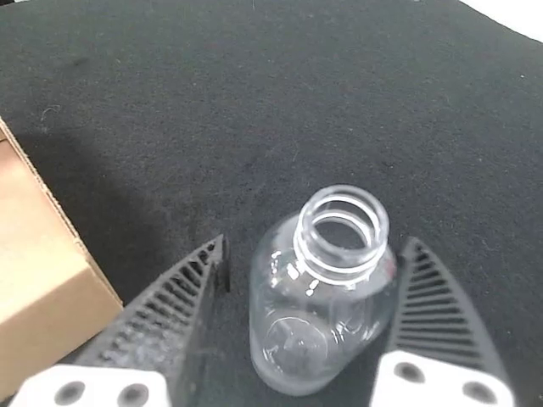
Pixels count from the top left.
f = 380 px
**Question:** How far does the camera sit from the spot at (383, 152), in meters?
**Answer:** I'd estimate 0.238 meters.

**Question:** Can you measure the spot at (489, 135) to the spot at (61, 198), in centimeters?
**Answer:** 26.2 centimeters

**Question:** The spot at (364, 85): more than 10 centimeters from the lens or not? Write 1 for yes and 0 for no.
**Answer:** 1

